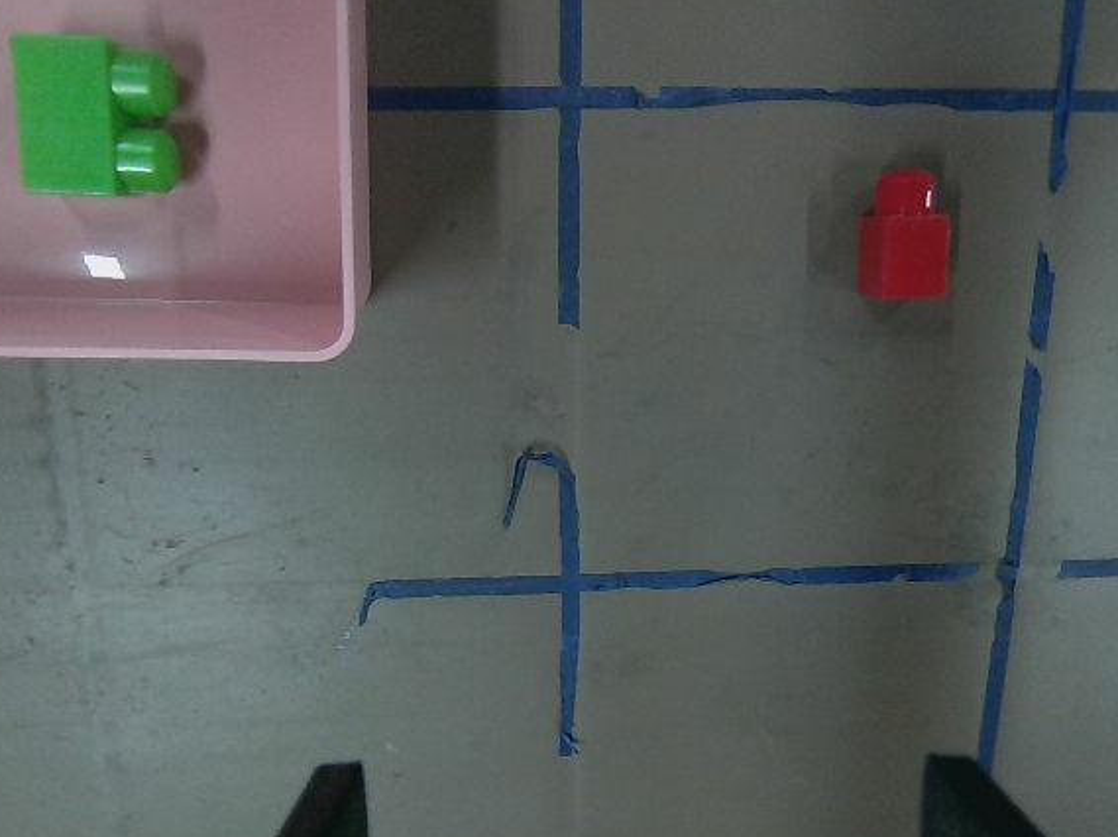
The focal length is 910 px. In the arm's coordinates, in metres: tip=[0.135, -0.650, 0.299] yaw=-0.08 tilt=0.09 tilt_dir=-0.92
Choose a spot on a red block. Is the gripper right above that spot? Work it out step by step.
Red block: at (906, 238)
Spot straight below the gripper: (559, 458)
Error right in the image ≈ 0.158 m
Error up in the image ≈ 0.102 m
Image right, in the arm's axes = (cos(yaw), sin(yaw)) = (cos(-0.08), sin(-0.08)) = (0.997, -0.080)
Image up, in the arm's axes = (-sin(yaw), cos(yaw)) = (0.080, 0.997)
Move = error right × image right + error up × image up = 0.158 × (0.997, -0.080) + 0.102 × (0.080, 0.997) = (0.166, 0.089) m
Goal = tip + move = (0.135, -0.650) + (0.166, 0.089) = (0.301, -0.561) m
Distance to move = √(0.166² + 0.089²) = 0.188 m
Lined up (within 0.02 m)? 0.188 ≥ 0.02, so no
